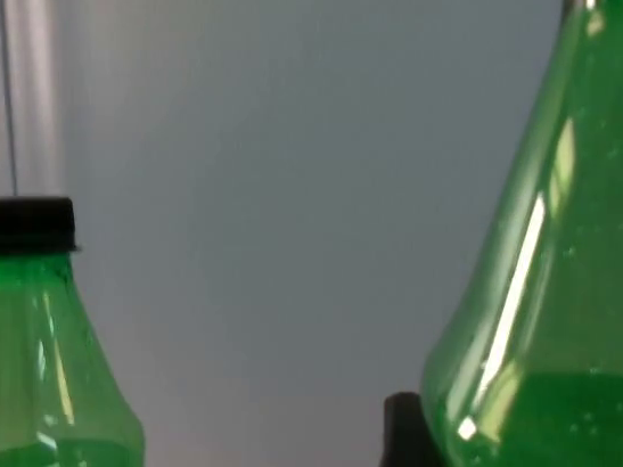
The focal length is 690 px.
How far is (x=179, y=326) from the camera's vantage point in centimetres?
39.8

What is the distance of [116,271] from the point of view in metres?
0.418

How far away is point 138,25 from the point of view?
38.7 centimetres

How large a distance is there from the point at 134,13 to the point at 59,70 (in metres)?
0.068

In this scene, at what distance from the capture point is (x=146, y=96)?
1.278 feet

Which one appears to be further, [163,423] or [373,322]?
[163,423]

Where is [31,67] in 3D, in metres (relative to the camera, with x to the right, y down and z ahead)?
(-0.172, -0.102, 0.433)

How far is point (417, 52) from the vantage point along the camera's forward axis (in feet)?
1.009

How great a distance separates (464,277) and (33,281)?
0.608ft

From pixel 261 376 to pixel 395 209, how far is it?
122 millimetres

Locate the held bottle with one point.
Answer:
[565, 301]

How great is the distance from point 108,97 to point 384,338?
0.693 feet

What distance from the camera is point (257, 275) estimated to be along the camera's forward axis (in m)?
0.366

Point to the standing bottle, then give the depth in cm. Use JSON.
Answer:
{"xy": [30, 392], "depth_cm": 19.0}

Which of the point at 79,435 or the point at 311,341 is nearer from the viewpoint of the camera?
the point at 79,435

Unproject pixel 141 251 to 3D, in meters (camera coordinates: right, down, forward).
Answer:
(-0.099, 0.010, 0.406)

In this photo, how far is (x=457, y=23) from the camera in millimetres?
297

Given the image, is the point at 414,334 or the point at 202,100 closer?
the point at 414,334

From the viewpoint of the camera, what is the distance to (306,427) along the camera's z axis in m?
0.362
